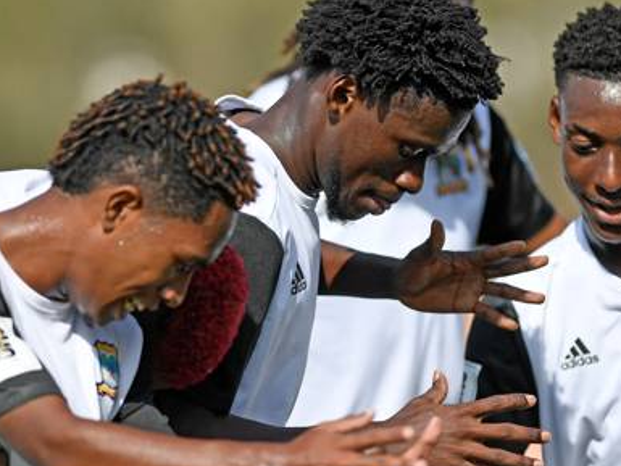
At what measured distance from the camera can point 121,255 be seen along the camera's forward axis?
740cm

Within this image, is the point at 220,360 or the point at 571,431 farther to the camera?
the point at 571,431

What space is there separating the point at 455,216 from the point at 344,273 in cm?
228

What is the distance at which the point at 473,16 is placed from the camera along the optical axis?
9155mm

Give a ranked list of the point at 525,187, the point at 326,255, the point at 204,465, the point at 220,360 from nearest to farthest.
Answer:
the point at 204,465 < the point at 220,360 < the point at 326,255 < the point at 525,187

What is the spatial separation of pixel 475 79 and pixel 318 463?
2.21m

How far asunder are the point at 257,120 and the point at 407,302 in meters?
0.77

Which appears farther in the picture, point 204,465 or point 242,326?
point 242,326

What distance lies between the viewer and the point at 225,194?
7452 mm

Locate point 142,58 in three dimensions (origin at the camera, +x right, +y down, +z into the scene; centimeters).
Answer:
(-224, -232, 4875)

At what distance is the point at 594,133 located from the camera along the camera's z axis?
10.1 metres

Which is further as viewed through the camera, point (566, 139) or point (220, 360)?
point (566, 139)

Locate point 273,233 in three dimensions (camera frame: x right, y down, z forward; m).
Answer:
(-0.09, 0.00, 8.56)

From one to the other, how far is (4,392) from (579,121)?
3.31m

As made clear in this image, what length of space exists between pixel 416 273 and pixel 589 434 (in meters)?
0.86

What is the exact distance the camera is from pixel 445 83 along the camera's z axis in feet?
28.8

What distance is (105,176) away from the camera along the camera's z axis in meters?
7.49

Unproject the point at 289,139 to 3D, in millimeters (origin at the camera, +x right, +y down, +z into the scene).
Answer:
(-52, -234, 9126)

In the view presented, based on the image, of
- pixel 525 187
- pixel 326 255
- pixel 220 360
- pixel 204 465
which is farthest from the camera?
pixel 525 187

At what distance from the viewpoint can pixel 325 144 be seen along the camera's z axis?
29.5 feet

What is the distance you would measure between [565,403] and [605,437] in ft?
0.51

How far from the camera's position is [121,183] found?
745 cm

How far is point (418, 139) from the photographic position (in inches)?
349
